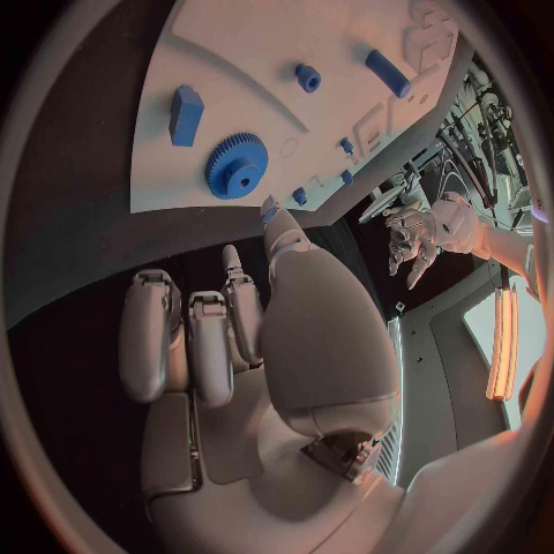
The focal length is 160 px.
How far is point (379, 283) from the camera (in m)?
2.280
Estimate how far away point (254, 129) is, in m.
0.109
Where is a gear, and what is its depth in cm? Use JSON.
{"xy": [237, 165], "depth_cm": 11.2}
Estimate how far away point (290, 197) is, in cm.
25.8
